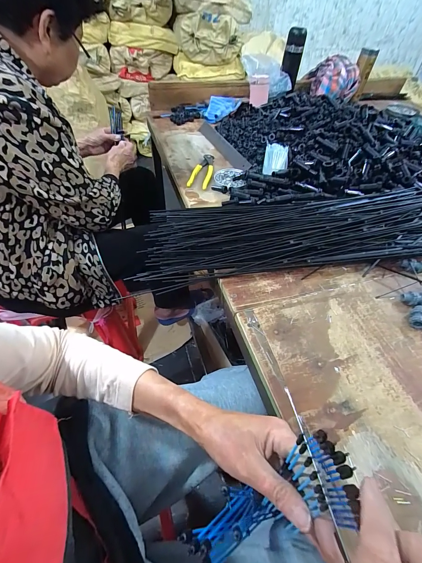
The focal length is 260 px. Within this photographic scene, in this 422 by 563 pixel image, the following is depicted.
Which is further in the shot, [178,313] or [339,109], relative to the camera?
[178,313]

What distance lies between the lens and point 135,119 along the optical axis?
6.360 feet

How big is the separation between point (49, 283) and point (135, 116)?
69.98 inches

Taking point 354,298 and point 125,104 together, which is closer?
point 354,298

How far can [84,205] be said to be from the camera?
0.59m

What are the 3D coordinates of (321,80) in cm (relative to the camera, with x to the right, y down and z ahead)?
(40.5, -73.6, 96.3)

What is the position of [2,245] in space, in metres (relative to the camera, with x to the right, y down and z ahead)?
(-0.452, -0.079, 0.570)

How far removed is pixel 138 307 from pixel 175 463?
0.96 metres

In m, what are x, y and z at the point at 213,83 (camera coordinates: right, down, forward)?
(0.009, -0.700, 0.934)

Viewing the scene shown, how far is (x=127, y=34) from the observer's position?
158.4 centimetres

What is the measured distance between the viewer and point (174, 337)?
121.1cm

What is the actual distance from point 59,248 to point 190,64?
5.553 ft

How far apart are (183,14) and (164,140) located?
1.31 m

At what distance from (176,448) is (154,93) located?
1.04 metres

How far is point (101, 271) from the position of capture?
0.68m

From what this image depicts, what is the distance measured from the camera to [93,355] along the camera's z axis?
0.34 m

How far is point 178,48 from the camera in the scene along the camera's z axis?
164.2 cm

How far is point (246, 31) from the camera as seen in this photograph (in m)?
1.91

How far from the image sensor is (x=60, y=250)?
626mm

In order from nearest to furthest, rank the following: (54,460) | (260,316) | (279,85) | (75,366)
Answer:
(54,460)
(75,366)
(260,316)
(279,85)

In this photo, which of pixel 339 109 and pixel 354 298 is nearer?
pixel 354 298

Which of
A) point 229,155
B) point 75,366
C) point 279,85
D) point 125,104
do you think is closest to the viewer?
point 75,366

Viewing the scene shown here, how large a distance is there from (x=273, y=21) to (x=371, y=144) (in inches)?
81.44
